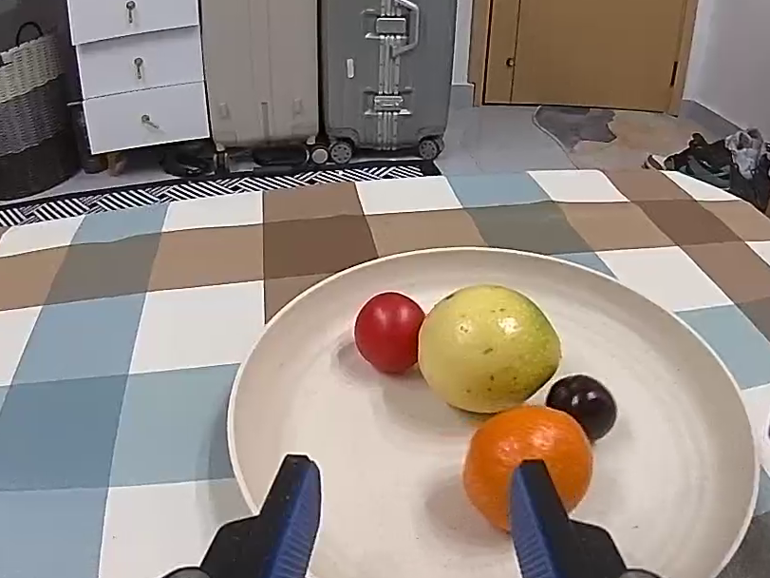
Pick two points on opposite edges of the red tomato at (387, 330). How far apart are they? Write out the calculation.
Physical span ≈ 3.8 cm
Opposite edges: (380, 371), (394, 292)
Span in pixels = √((394 − 380)² + (371 − 292)²) = 80 px
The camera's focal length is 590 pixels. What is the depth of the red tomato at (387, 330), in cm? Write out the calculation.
Distance from the camera = focal length × physical span / span in pixels = 590 × 3.8 / 80 = 28.0 cm
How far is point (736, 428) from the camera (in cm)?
22.4
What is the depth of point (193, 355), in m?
0.294
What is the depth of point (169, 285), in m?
0.342
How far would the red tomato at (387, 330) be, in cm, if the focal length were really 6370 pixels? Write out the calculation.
Distance from the camera = focal length × physical span / span in pixels = 6370 × 3.8 / 80 = 302.6 cm
